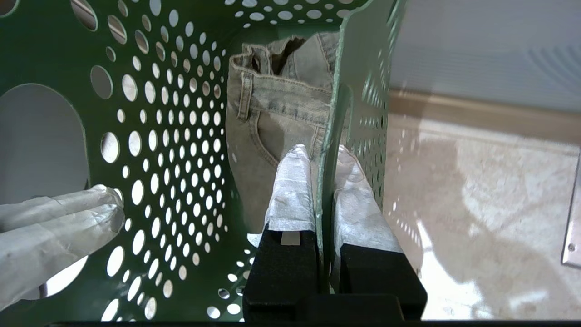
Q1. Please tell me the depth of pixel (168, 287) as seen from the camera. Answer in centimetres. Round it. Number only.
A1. 23

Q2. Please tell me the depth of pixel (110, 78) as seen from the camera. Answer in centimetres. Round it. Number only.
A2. 18

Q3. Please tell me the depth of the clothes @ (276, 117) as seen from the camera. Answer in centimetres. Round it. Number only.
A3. 32

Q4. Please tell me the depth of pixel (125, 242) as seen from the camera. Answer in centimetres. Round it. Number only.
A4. 19

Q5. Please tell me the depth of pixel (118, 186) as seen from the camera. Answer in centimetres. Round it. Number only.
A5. 19

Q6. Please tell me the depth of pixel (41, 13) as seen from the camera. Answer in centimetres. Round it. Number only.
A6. 14

